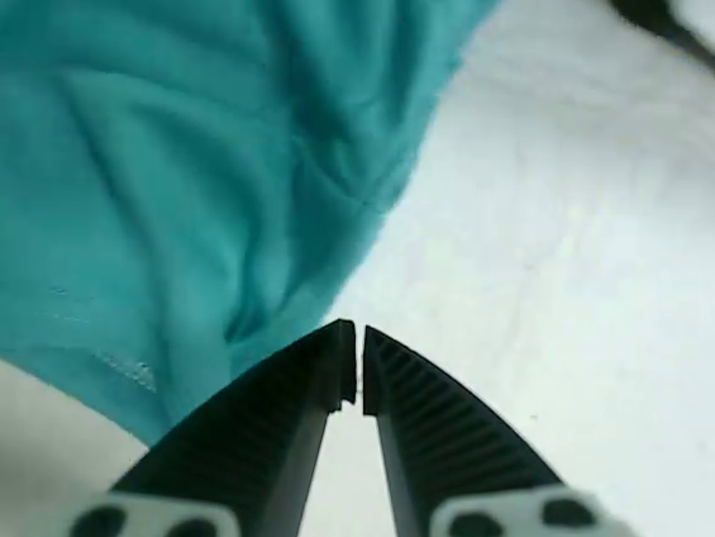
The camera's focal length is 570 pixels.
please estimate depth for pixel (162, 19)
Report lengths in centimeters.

14.0 cm.

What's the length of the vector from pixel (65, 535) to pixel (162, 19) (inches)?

4.5 in.

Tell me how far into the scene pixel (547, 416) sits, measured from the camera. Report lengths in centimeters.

17.6 cm.

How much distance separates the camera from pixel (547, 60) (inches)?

5.7 in.

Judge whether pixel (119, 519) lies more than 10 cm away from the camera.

No.

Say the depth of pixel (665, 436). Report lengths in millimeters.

178 mm.

